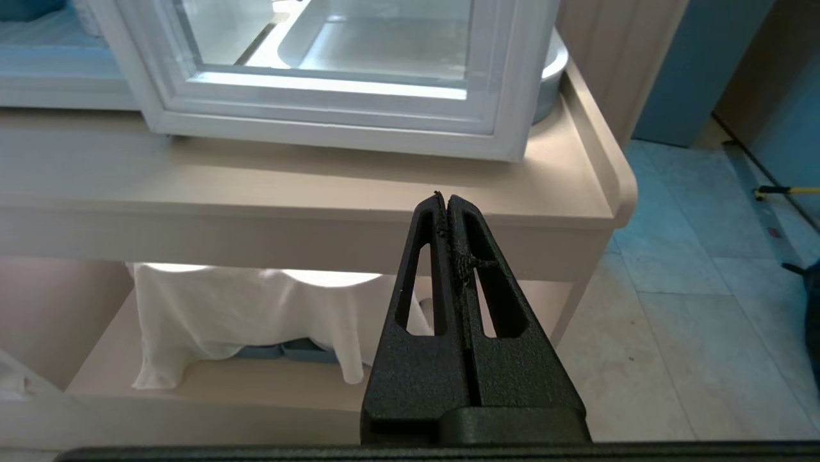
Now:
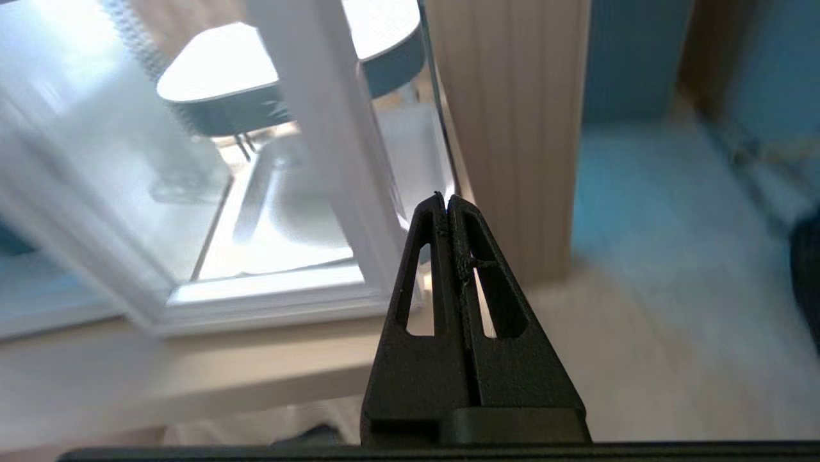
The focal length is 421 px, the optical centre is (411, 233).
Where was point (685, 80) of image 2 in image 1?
[720, 116]
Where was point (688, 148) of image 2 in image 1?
[714, 178]
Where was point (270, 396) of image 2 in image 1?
[290, 238]
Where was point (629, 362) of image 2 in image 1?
[625, 368]
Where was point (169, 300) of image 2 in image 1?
[190, 79]
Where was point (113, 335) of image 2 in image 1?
[94, 133]
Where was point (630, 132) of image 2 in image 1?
[658, 150]
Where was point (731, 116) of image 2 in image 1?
[761, 159]
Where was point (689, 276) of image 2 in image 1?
[698, 298]
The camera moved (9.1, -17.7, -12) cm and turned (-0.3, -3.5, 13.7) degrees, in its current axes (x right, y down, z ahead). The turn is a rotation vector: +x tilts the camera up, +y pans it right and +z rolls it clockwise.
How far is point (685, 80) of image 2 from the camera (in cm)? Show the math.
In image 1: (720, 116)
Lens distortion: small
With the camera's turn undone = (720, 116) rotated by (0.3, 3.5, -13.7) degrees = (722, 32)
Disparity in y = 32 − 80 = -48 px
Pixels from centre = 32 − 233 = -201 px
Depth = (focal length × move down − pixels from centre × move ahead) ÷ disparity = (421 × (-17.7) − (-201) × (-12)) ÷ (-48) = (-7451.7 − 2412) ÷ (-48) = -9863.7 ÷ (-48) = 205.5 cm
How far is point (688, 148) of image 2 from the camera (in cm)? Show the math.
In image 1: (714, 178)
Lens distortion: small
With the camera's turn undone = (714, 178) rotated by (0.3, 3.5, -13.7) degrees = (732, 96)
Disparity in y = 96 − 148 = -52 px
Pixels from centre = 96 − 233 = -137 px
Depth = (focal length × move down − pixels from centre × move ahead) ÷ disparity = (421 × (-17.7) − (-137) × (-12)) ÷ (-52) = (-7451.7 − 1644) ÷ (-52) = -9095.7 ÷ (-52) = 174.9 cm
